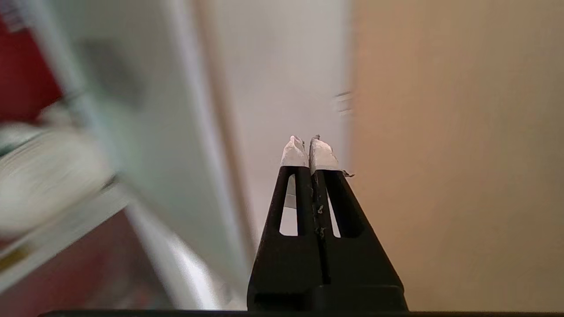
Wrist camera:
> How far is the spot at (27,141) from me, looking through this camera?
62.5 cm
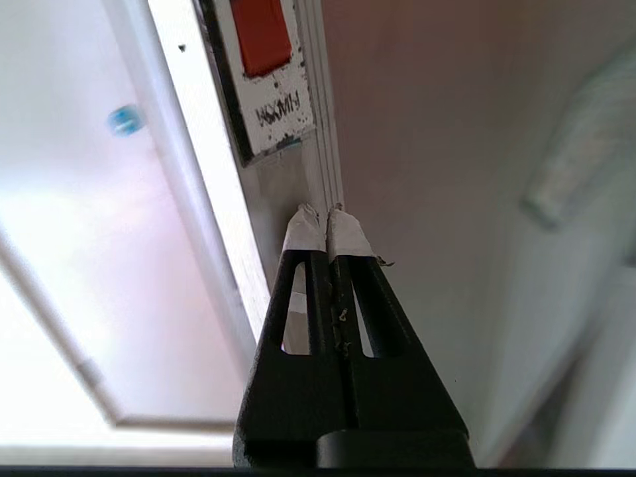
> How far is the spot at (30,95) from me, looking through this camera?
77.3 cm
